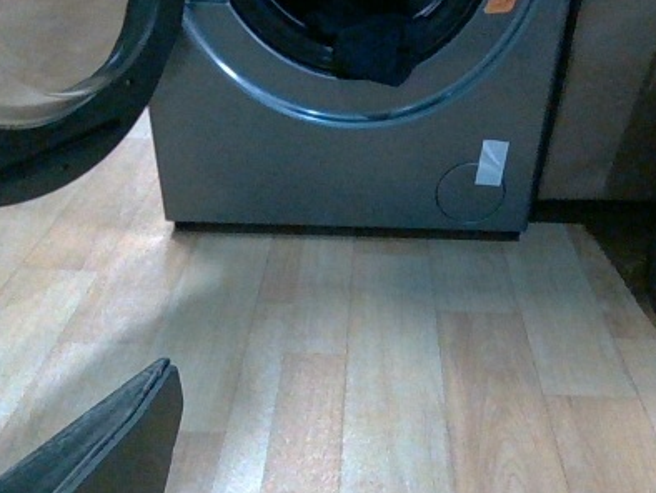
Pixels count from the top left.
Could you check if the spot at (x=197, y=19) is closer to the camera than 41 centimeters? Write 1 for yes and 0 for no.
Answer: 0
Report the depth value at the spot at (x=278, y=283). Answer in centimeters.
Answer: Its depth is about 104.1 centimeters.
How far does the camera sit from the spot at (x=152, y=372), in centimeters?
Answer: Approximately 9.7 centimeters.
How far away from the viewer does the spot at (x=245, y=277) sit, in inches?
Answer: Maybe 41.6 inches.
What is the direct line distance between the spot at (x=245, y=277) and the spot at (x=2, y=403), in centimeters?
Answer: Looks like 37.5 centimeters.
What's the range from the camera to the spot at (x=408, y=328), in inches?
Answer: Around 37.7 inches.
